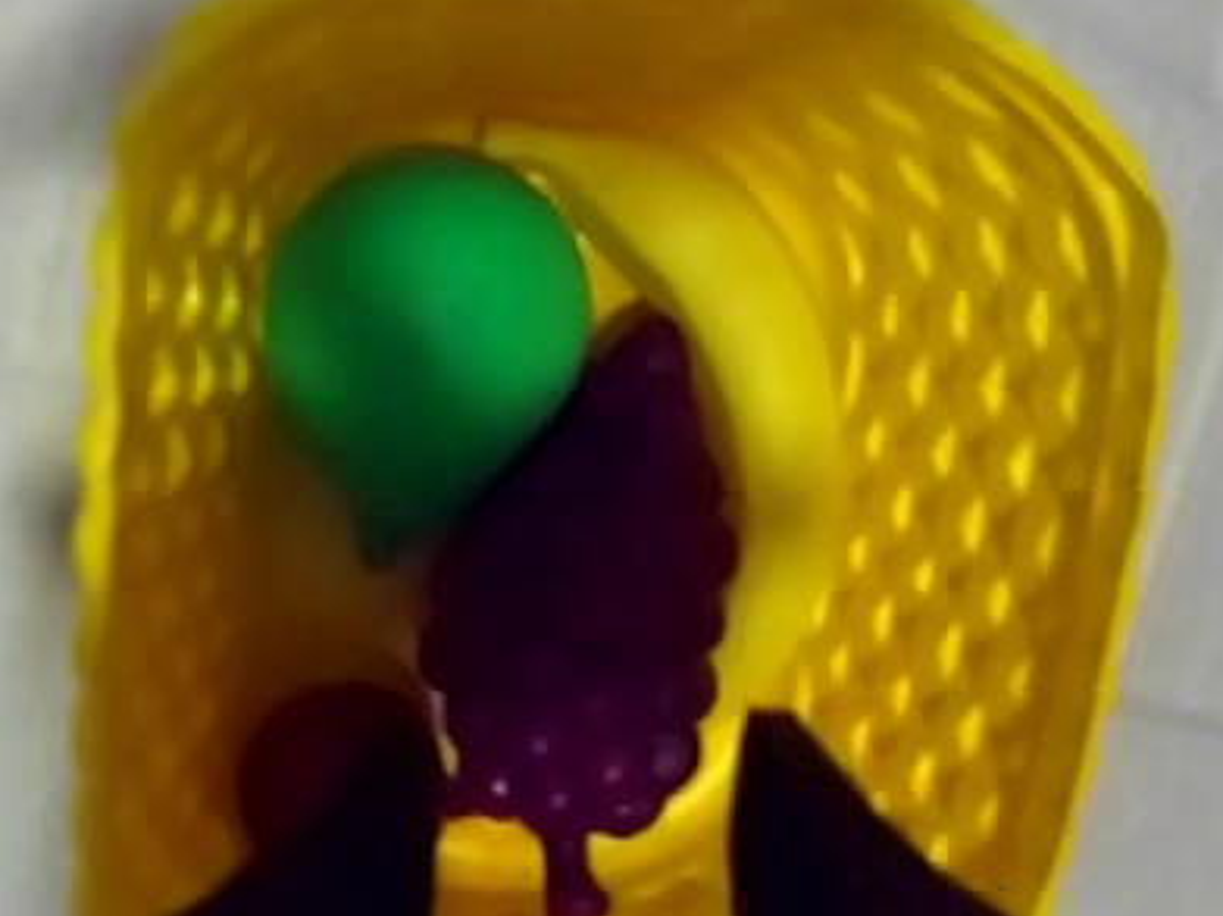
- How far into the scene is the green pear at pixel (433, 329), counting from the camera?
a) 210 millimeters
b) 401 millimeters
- a
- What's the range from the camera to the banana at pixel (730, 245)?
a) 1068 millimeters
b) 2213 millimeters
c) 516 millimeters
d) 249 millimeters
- d
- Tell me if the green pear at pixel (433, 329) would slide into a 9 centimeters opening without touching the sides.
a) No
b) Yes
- b
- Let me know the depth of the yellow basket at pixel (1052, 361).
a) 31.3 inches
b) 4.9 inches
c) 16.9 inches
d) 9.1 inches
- d
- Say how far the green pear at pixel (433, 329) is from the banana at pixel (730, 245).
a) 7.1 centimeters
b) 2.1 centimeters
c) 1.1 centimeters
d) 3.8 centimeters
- a
